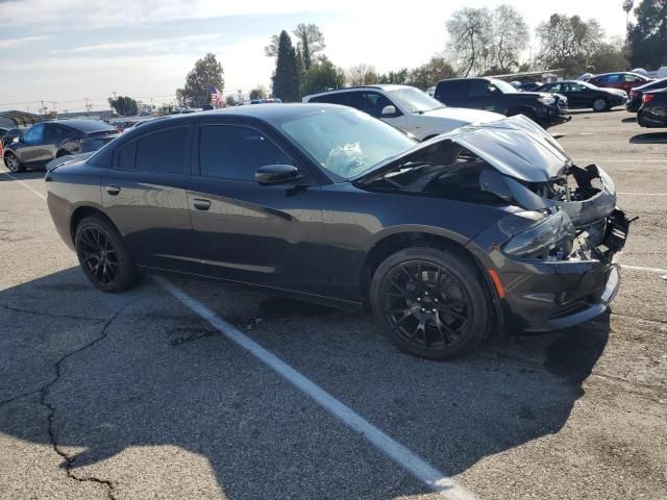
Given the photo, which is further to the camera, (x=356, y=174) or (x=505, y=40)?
(x=505, y=40)

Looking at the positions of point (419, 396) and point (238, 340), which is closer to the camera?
point (419, 396)

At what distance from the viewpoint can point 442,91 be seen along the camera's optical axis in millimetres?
16562

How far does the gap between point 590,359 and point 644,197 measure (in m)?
5.10

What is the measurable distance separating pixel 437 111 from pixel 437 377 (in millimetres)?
8449

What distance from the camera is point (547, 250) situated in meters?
3.22

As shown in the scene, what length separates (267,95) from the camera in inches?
3140

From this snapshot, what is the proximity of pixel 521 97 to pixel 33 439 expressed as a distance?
16151 mm

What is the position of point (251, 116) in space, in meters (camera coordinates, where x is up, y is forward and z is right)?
(1.06, 4.36, -0.65)

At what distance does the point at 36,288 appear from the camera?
5781mm

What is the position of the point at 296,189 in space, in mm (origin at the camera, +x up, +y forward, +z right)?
(433, 3914, -263)

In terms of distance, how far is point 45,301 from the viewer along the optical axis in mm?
5359

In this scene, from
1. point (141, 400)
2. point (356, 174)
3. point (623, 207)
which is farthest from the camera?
point (623, 207)

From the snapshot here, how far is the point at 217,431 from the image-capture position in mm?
3047

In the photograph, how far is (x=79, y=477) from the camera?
9.05 ft

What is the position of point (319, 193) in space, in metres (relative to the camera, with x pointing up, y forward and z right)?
(0.40, 3.83, -0.10)

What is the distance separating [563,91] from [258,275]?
1013 inches

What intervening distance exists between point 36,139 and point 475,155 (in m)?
16.4

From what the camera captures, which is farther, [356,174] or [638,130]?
[638,130]

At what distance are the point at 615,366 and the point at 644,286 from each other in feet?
4.79

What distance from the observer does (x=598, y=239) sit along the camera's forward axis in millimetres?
3867

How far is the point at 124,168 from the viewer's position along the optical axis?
5020 mm

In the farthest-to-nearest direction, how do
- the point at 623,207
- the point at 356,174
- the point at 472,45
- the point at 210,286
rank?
the point at 472,45
the point at 623,207
the point at 210,286
the point at 356,174
